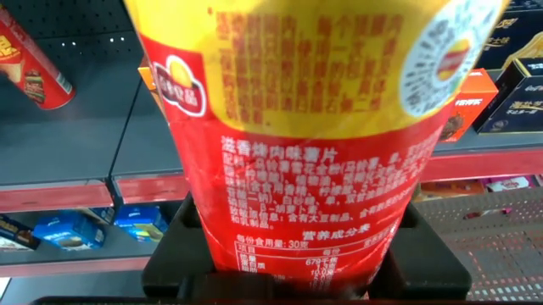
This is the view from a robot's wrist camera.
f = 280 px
pixel column 14, row 196 distance from lens (inches)	16.7
measured depth of pixel column 22, row 56 (inches)	15.8
depth to pixel column 305, row 229 (inches)	2.2
pixel column 221, row 225 depth from viewpoint (inches)	2.5
pixel column 82, row 72 to pixel column 377, row 205 depth separation (inches)	19.8
pixel column 121, row 143 z-depth (inches)	17.6
